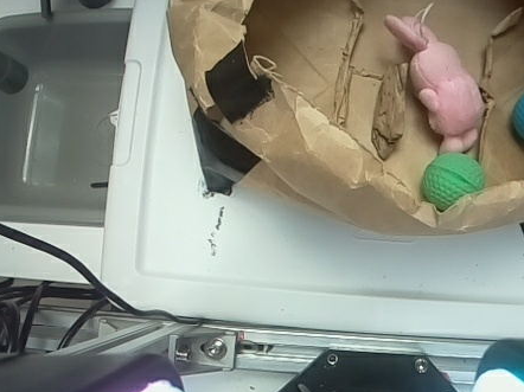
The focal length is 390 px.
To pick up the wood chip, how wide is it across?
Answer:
approximately 2.0cm
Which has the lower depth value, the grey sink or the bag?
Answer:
the bag
